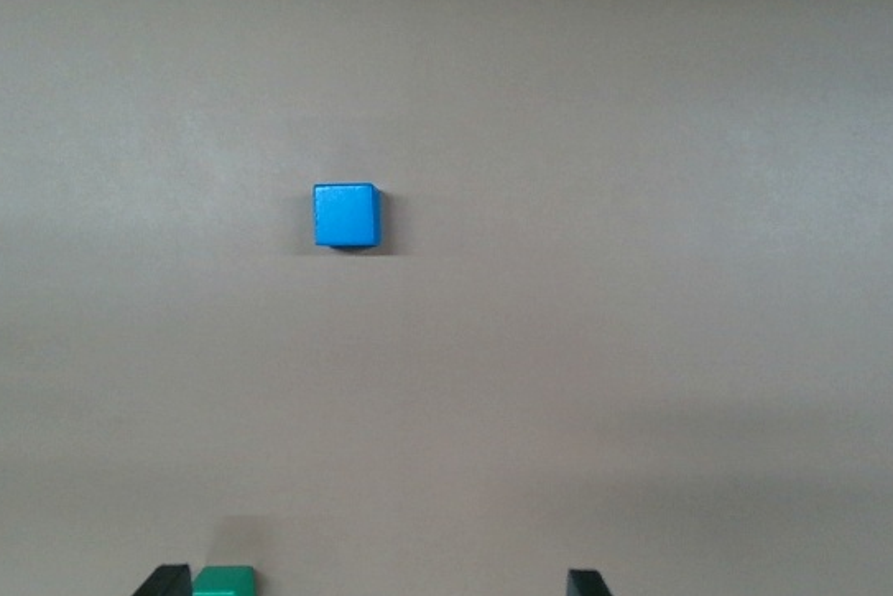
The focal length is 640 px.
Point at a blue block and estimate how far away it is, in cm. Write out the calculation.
Pixel: (346, 206)
Endpoints: (314, 214), (380, 214)
Size in pixels = 380 − 314 = 66 px
True size ≈ 5.4 cm
Distance from the camera = focal length × true size / size in pixels = 640 × 5.4 / 66 = 52.4 cm
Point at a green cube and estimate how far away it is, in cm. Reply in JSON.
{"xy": [224, 590], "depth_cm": 58.3}
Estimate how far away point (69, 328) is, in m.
0.598
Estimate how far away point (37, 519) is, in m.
0.630
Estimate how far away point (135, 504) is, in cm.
62.3
